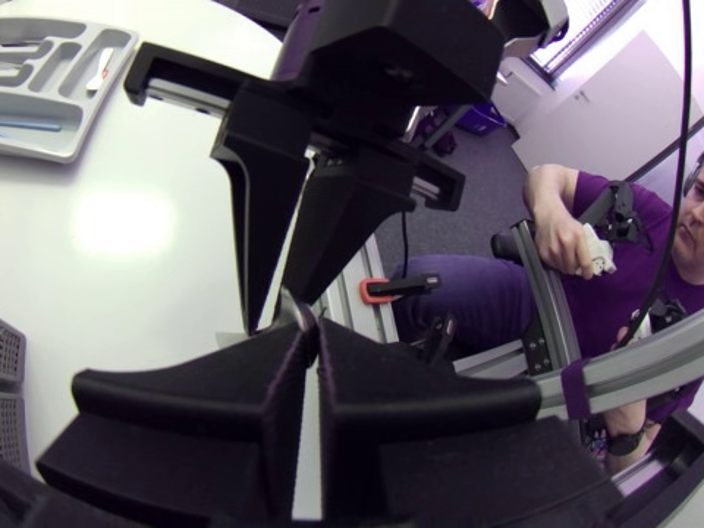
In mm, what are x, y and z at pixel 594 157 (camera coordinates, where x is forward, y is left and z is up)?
(2461, -2380, 948)

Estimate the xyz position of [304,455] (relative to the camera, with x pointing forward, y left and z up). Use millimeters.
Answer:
(305, 45, -202)

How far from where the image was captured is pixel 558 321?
0.535 m

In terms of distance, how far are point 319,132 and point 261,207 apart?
3.8cm

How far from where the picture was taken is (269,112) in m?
0.100

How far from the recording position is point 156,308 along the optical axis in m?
0.285

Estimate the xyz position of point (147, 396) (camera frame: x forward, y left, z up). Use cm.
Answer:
(3.6, 2.7, -1.9)

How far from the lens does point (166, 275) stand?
30.3 cm

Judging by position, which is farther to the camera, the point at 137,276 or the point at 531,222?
the point at 531,222

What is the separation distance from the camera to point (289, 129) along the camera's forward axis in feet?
0.344

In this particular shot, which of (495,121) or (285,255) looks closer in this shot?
(285,255)

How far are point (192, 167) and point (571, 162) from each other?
3459 millimetres

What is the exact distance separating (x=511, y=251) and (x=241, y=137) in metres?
0.939

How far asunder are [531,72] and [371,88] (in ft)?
11.941

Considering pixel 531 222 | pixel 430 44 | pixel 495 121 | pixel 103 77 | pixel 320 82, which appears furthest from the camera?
pixel 495 121

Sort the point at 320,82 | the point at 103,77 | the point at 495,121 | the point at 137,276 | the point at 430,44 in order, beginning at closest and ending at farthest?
1. the point at 430,44
2. the point at 320,82
3. the point at 137,276
4. the point at 103,77
5. the point at 495,121

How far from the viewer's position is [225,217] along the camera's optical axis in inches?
14.31

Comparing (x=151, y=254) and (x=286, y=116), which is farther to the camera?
(x=151, y=254)

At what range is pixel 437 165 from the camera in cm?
15.7

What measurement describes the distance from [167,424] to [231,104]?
0.328 feet

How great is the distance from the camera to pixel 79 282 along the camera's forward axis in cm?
24.7

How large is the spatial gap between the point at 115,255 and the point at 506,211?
8.470ft

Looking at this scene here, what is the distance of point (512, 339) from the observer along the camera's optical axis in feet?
2.630
